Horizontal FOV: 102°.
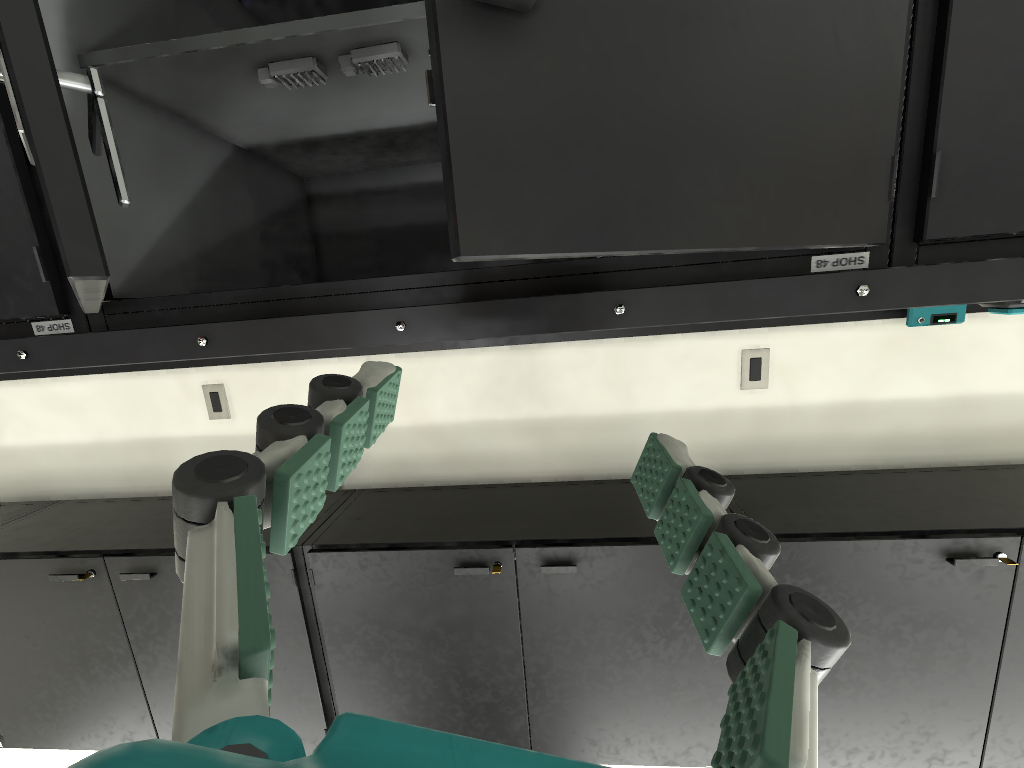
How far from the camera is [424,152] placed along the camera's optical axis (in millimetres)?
1079

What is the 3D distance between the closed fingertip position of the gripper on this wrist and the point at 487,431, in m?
1.229

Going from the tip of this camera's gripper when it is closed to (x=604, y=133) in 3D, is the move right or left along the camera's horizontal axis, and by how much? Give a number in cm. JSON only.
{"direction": "right", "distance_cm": 6.9}

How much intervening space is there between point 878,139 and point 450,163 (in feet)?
1.701

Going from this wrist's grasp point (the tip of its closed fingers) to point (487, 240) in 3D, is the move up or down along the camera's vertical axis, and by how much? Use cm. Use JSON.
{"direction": "up", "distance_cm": 12.1}

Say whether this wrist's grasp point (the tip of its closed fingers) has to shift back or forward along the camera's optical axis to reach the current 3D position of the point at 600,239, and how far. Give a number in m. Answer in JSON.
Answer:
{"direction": "forward", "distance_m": 0.187}

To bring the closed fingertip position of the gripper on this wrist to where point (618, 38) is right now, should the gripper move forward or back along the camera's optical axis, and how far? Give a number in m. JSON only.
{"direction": "forward", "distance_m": 0.168}

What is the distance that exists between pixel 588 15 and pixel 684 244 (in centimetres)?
18.9

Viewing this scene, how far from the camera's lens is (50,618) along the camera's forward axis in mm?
1222

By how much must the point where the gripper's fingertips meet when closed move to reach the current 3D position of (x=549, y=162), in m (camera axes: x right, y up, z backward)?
(0.025, 0.183, -0.159)

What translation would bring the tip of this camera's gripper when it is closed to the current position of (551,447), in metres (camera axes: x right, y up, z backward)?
(0.127, -0.189, -1.211)

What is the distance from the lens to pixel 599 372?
1.296m

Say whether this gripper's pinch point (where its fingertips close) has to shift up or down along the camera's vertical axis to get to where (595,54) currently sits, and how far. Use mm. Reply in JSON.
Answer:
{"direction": "up", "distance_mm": 266}

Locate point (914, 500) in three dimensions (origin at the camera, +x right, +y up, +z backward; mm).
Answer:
(1065, -308, -1097)

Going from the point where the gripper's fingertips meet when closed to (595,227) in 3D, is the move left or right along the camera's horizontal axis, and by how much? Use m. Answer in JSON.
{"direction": "right", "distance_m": 0.064}

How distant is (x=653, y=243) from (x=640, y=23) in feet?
0.539

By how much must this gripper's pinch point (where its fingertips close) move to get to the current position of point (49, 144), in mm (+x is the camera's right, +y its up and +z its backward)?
(-253, 149, -76)

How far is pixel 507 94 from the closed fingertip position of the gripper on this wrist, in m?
0.259

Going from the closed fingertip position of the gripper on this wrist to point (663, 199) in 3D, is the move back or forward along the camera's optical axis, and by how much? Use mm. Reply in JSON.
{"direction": "forward", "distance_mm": 208}

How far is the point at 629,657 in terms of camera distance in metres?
1.086
